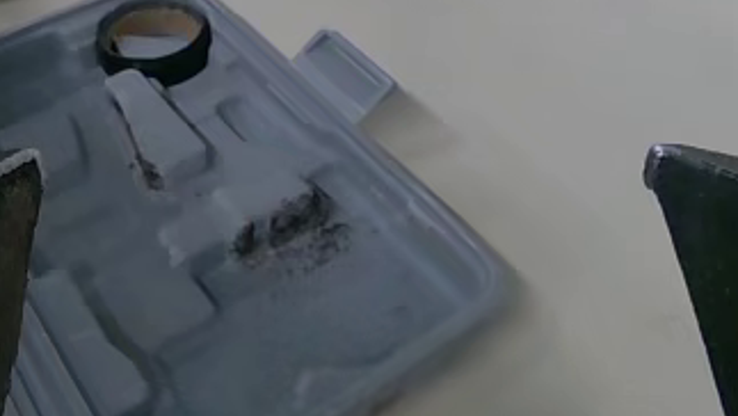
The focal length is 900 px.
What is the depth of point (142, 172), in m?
0.30
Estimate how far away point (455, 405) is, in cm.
23.5
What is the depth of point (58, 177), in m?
0.30
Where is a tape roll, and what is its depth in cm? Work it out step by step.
Location: (140, 33)
Opposite edges: (96, 36), (208, 48)
Size in the image = √((208 - 96)² + (48 - 36)²) = 113 px
Actual size ≈ 4.4 cm
Distance = focal length · actual size / size in the image = 900 · 4.4 / 113 = 35.0 cm
